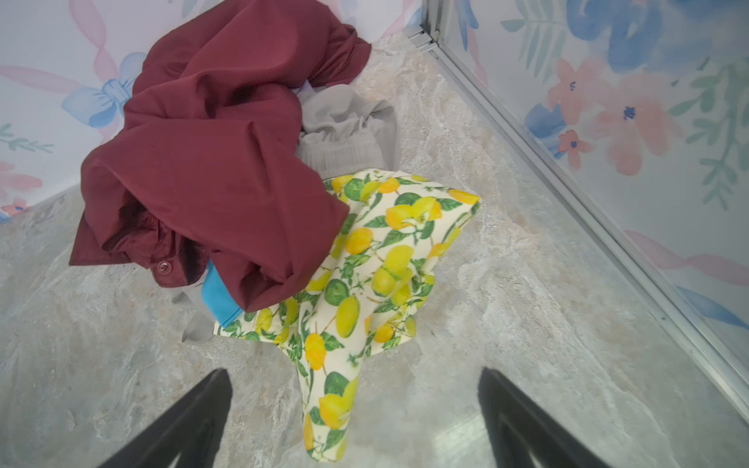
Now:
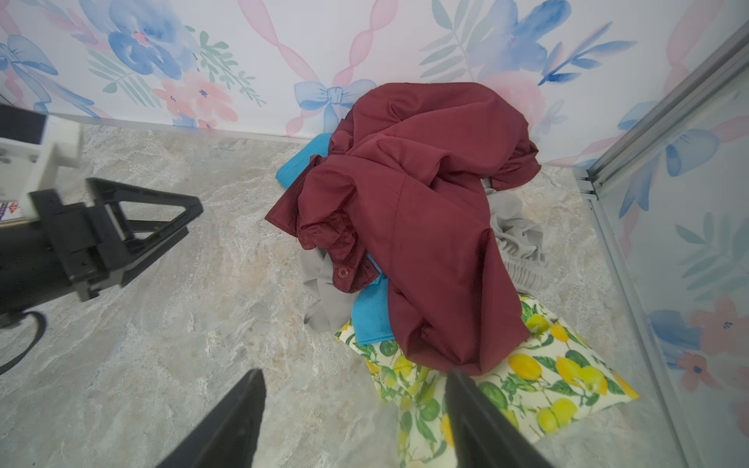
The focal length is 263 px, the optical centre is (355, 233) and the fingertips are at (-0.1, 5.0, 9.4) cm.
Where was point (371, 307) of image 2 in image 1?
[215, 283]
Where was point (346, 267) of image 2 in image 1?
[167, 259]
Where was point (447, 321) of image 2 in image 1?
[258, 249]
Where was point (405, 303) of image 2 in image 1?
[227, 257]
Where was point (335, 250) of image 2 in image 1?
[158, 248]
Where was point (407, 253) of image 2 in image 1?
[195, 204]
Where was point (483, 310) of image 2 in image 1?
[280, 212]
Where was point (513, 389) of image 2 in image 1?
[351, 271]
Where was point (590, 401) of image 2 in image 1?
[425, 232]
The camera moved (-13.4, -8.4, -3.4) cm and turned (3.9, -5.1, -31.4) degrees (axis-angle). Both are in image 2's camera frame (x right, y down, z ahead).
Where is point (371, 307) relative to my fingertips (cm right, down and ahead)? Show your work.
In image 1: (215, 283)
Lens distortion: small
Without the rotation = (215, 283) rotated by (-3.9, 5.1, 31.4) degrees = (232, 227)
Disparity in x = 232 - 371 = -139 px
Pixels from centre = 232 - 355 = -123 px
Depth = (focal length * move right - pixels from centre * move ahead) / disparity = (263 * (-13.4) - (-123) * (-3.4)) / (-139) = (-3524.2 - 418.2) / (-139) = -3942.4 / (-139) = 28.4 cm
Right of the camera ~ 1.7 cm
Down from the camera ~ 7.5 cm
From the fingertips = (right, down, depth) - fingertips = (1.7, 7.5, 28.4) - (-0.1, 5.0, 9.4) = (1.8, 2.5, 19.0) cm
Between the fingers? no
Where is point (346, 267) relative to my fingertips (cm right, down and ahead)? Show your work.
In image 1: (167, 259)
Lens distortion: small
Without the rotation = (167, 259) rotated by (-3.9, 5.1, 31.4) degrees = (208, 184)
Disparity in x = 208 - 346 = -138 px
Pixels from centre = 208 - 355 = -147 px
Depth = (focal length * move right - pixels from centre * move ahead) / disparity = (263 * (-13.4) - (-147) * (-3.4)) / (-138) = (-3524.2 - 499.8) / (-138) = -4024 / (-138) = 29.2 cm
Right of the camera ~ -0.9 cm
Down from the camera ~ 3.6 cm
From the fingertips = (right, down, depth) - fingertips = (-0.9, 3.6, 29.2) - (-0.1, 5.0, 9.4) = (-0.8, -1.4, 19.8) cm
Between the fingers? no
